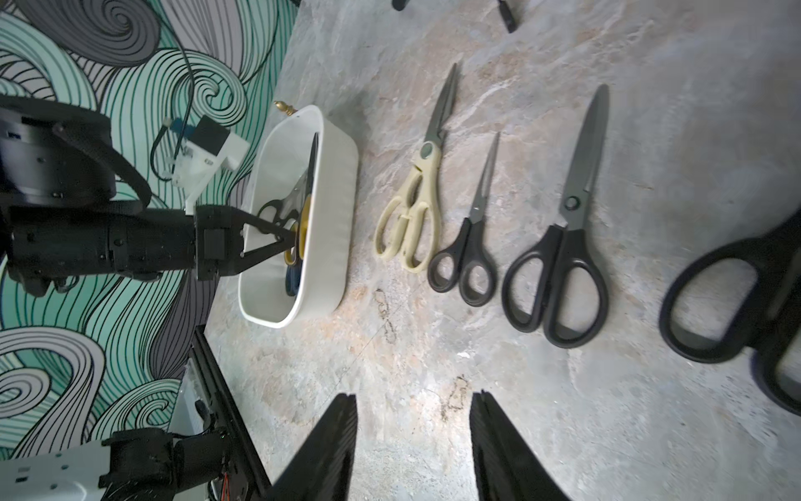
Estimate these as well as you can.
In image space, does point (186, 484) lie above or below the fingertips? Below
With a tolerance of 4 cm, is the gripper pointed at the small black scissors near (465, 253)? No
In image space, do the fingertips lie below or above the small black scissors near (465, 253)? Below
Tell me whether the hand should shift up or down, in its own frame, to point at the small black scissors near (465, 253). Down
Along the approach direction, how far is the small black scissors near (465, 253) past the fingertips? 14.8 cm
